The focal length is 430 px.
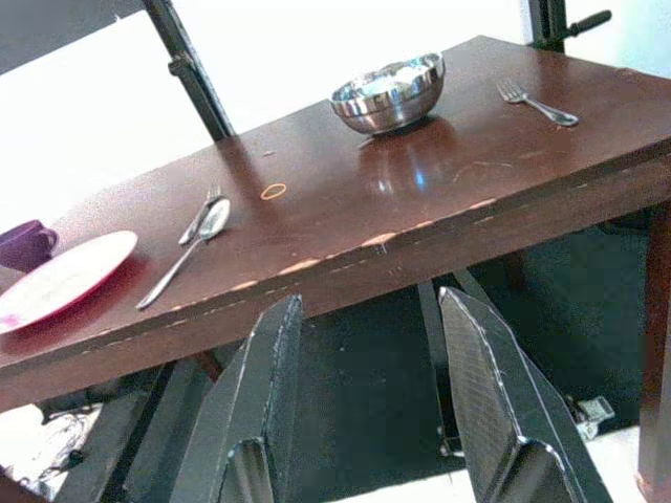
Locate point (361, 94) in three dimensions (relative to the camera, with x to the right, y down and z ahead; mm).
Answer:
(29, -215, 589)

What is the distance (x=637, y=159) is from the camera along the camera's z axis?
0.32 metres

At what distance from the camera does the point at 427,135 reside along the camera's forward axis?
19.99 inches

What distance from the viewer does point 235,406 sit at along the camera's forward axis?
0.236 ft

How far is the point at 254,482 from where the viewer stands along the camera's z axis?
0.218ft

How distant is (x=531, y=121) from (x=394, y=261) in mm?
212

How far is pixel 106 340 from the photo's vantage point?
404 mm

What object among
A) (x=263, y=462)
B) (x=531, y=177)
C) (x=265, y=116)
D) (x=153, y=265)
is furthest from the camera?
(x=265, y=116)

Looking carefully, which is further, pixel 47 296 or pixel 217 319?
pixel 47 296

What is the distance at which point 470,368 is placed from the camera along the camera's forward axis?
0.09 metres

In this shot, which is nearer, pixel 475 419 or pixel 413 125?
pixel 475 419

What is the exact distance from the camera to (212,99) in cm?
102.7

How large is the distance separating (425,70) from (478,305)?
1.557ft

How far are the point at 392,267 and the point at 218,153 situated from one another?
1.864 ft

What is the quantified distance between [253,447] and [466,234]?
1.022 ft

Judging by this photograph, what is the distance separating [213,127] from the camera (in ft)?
3.39

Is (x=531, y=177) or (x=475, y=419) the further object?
(x=531, y=177)

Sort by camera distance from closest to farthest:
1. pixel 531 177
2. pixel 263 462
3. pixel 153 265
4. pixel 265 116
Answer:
pixel 263 462 → pixel 531 177 → pixel 153 265 → pixel 265 116

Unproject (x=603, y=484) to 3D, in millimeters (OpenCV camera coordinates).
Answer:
(38, 34, 60)

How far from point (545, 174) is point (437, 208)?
88mm

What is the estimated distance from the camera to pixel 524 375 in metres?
0.08

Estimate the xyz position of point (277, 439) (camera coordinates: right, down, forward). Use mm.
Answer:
(-11, 33, 72)

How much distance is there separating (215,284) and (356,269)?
13.6 cm
